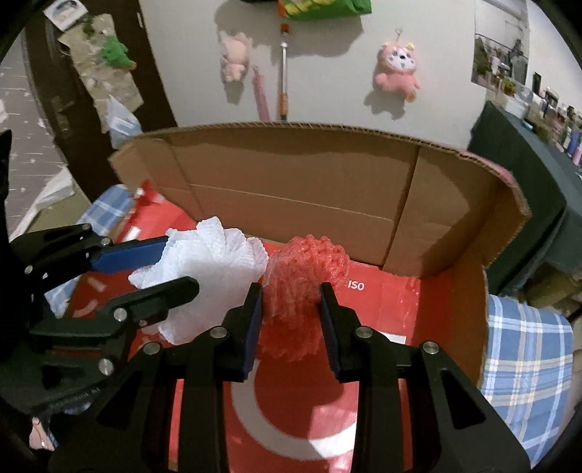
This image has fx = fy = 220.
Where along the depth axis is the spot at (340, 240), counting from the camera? Close to 0.200 m.
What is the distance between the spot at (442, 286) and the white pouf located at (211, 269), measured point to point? I get 0.195 m.
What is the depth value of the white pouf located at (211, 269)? 0.128 m or so.
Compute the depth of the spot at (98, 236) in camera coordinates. I'd estimate 0.106 m.
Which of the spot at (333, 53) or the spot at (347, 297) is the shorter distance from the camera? Looks like the spot at (347, 297).
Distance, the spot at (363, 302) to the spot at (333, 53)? Around 0.995 m, point to point.
